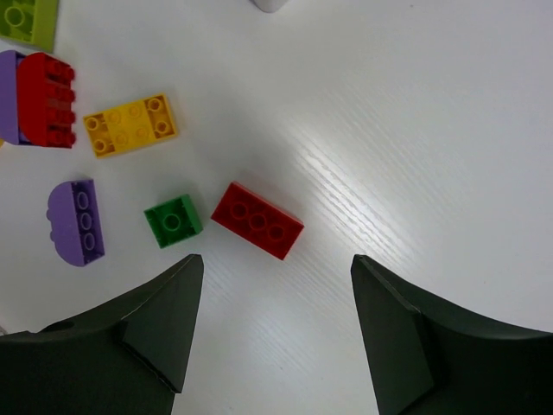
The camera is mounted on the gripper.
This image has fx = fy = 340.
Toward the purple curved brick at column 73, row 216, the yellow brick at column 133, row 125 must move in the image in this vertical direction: down.
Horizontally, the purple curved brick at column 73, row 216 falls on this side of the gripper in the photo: left
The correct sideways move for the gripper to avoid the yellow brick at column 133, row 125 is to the right.
